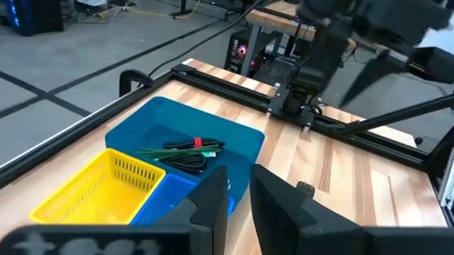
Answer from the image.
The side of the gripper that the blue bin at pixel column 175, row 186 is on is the left.
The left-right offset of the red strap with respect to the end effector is 5.0 cm left.
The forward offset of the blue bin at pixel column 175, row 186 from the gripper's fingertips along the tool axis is 26.0 cm.
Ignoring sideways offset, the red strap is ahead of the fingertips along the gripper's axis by 38.8 cm.
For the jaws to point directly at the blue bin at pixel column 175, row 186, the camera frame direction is down.
